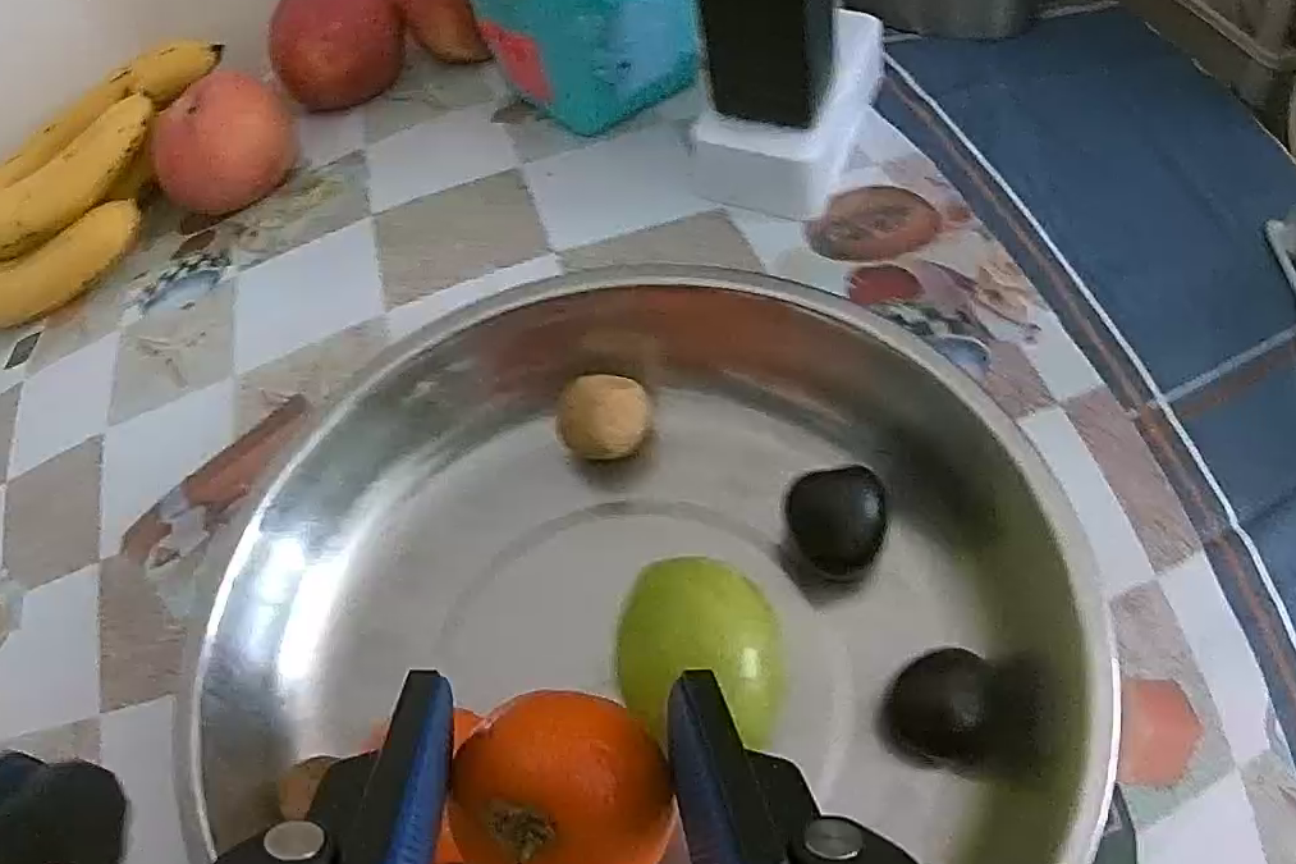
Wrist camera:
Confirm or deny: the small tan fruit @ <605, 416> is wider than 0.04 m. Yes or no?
No
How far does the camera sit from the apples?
0.308 m
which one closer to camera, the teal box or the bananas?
The teal box
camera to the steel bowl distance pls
0.220 m
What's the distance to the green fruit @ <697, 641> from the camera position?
0.165 m
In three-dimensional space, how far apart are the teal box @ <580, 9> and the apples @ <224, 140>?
0.169 m
